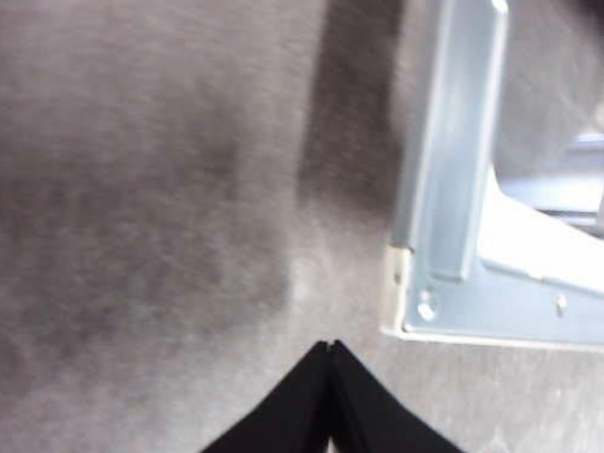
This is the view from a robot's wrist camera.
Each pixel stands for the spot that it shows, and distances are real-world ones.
distance point x=567, y=31 to point x=300, y=54: 17.4cm
point x=124, y=279 z distance from camera: 12.1cm
farther target (point x=513, y=111, point x=537, y=401): Point x=537, y=401
point x=330, y=349 or point x=300, y=54 in front: Point x=330, y=349
